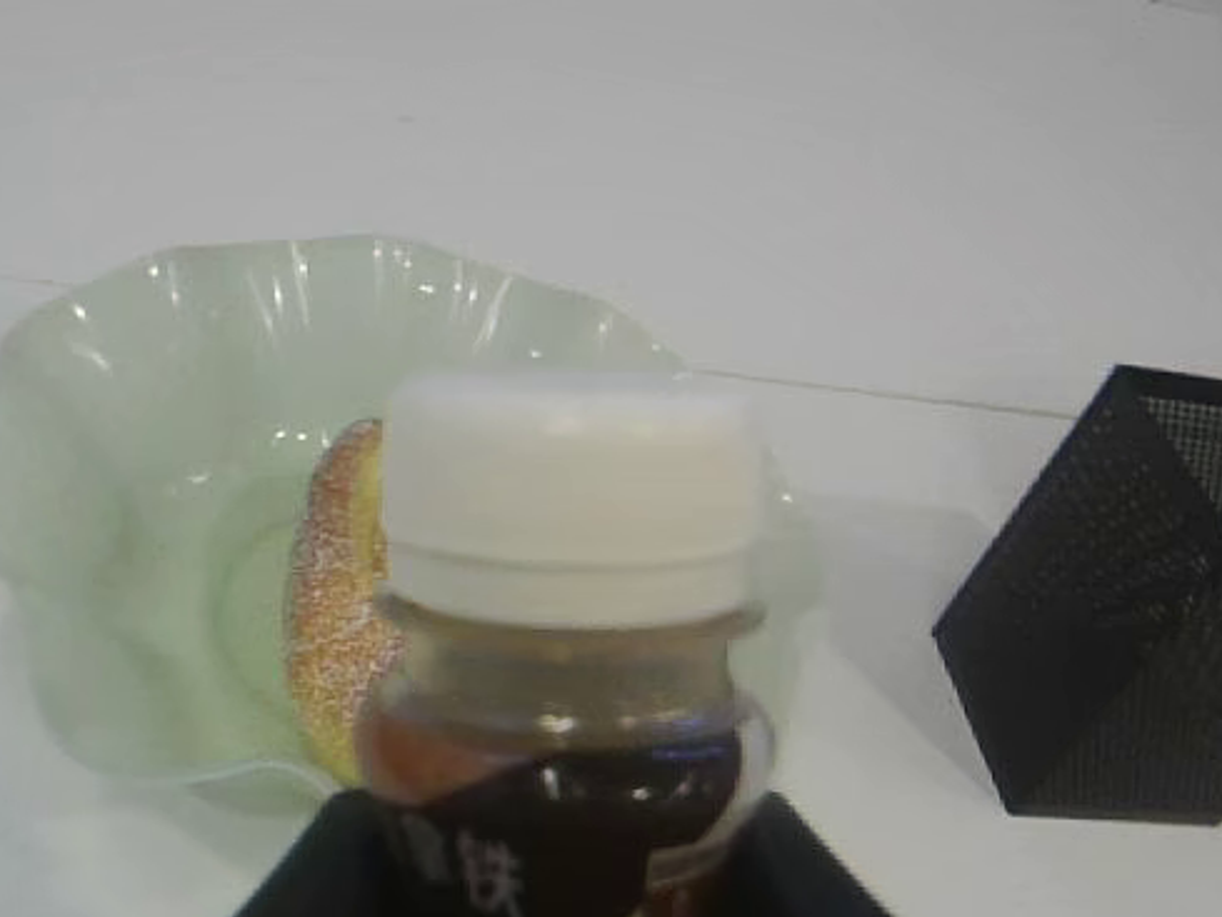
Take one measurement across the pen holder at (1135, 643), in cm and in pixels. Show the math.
Real size ~ 12.7 cm
Opposite edges: (1133, 368), (1133, 818)
Apparent size = 818 - 368 = 450 px
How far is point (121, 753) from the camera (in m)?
0.297
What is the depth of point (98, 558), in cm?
31.6
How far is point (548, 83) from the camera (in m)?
0.635
